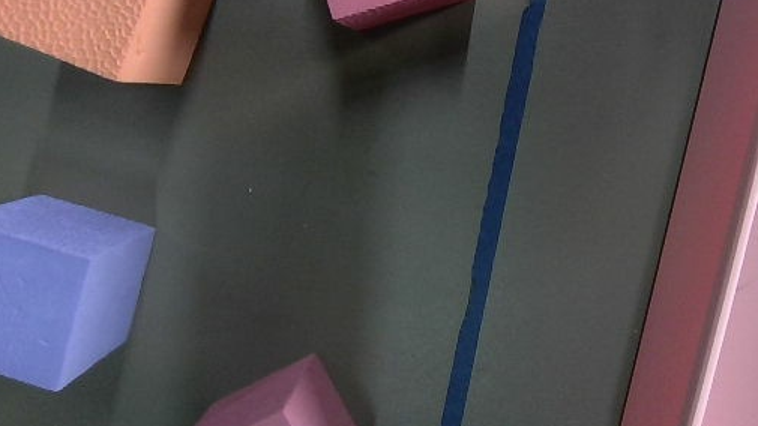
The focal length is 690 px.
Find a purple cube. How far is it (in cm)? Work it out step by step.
Location: (69, 263)
Edge pixels: (31, 383), (76, 206)
Size in the image = √((76 - 31)² + (383 - 206)²) = 183 px
Physical size ≈ 8.2 cm
Depth = focal length × physical size / size in the image = 690 × 8.2 / 183 = 30.9 cm
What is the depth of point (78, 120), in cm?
33.9
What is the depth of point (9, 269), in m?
0.28
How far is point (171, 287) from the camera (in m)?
0.34
